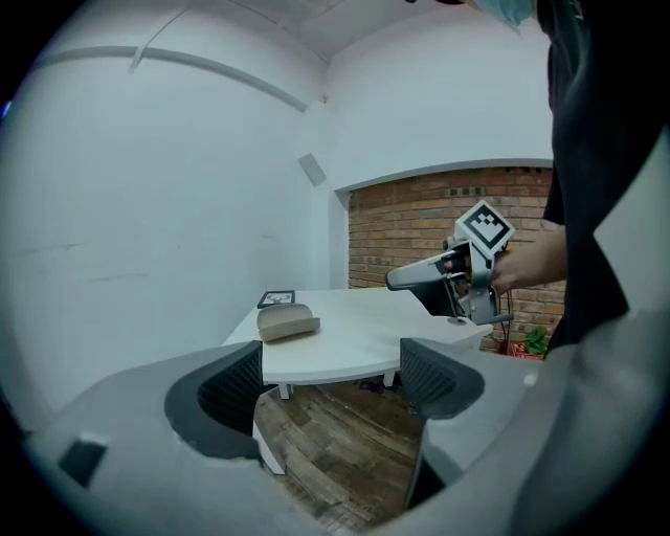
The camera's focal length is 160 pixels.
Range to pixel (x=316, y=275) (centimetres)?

About 115.7 centimetres.

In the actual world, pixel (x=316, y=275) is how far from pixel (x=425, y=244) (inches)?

Just about 30.0 inches.

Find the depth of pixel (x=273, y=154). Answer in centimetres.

85.2 centimetres from the camera.

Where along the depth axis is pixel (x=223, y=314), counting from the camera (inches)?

About 28.1 inches from the camera.

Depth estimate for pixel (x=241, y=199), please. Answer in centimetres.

About 75.0 centimetres from the camera.

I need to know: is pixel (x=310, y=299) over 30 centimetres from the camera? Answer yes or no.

Yes.

